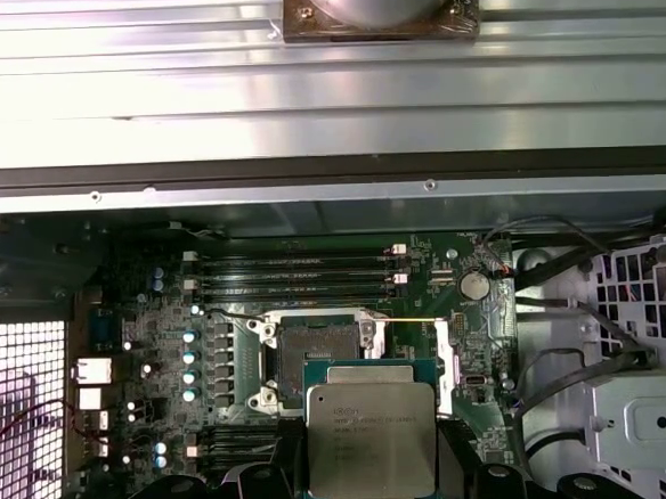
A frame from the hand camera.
- Please estimate how far the thin locking lever at 412,320 lies from the cpu cover at 449,365.
- approximately 40 millimeters
- the depth at the surface at 80,319?
- approximately 309 millimeters
- Relative to the camera, is the surface at 604,490 farther off than the surface at 316,324?
- nope
- What's the z-distance of the thin locking lever at 412,320 from the camera?
- approximately 322 millimeters
- Can you measure the surface at 302,284 to the surface at 575,261?
- approximately 202 millimeters
- Distance of the cpu cover at 449,365 from the lens?
- approximately 312 millimeters
- Estimate depth: the surface at 575,261.
- approximately 328 millimeters
- Give an estimate of the distance between the surface at 111,38 and the surface at 604,490.
- approximately 430 millimeters
